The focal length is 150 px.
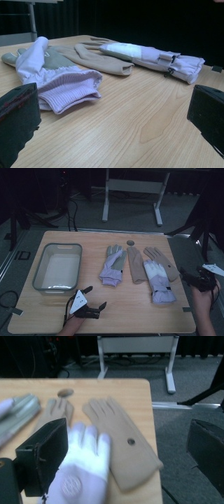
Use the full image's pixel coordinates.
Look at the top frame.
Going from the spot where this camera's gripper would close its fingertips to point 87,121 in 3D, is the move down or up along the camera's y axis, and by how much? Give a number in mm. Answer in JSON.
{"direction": "down", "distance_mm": 40}

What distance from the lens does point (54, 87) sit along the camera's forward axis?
7.89 inches

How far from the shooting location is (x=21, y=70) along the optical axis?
9.05 inches

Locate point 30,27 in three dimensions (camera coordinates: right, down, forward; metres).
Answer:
(-0.846, -0.584, 1.502)

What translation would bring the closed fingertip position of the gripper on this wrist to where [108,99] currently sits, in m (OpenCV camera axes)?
(-0.007, 0.016, 0.126)

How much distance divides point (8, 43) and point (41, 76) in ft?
5.085

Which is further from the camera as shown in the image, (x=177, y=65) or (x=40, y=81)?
(x=177, y=65)

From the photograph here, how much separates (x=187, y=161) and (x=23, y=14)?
1.666 metres

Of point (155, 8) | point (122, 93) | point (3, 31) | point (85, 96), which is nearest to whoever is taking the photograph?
point (85, 96)

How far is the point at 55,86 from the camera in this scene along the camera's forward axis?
20.0 centimetres

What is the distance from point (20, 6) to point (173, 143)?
5.546 feet

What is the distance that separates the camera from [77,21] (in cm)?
159.0

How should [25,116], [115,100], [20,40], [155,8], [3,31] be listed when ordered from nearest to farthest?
[25,116] < [115,100] < [155,8] < [3,31] < [20,40]

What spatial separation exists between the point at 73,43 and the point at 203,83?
410 millimetres

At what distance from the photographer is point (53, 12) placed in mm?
1553

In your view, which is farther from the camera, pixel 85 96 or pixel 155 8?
pixel 155 8

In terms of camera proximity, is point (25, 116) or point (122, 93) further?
point (122, 93)

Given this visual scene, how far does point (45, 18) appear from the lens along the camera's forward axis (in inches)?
60.66

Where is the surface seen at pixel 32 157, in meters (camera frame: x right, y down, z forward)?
(-0.075, 0.070, 0.137)

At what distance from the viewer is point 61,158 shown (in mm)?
141

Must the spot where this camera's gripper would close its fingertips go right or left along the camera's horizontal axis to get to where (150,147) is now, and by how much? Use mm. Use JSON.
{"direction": "right", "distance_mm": 41}

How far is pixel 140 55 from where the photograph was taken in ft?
1.181

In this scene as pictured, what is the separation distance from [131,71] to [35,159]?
0.792 feet

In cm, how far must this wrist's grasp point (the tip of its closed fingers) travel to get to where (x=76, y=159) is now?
7.9

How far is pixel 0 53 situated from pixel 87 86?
0.305 metres

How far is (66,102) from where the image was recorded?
7.47 inches

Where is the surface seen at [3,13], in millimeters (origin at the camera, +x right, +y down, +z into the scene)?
(-953, -621, 1255)
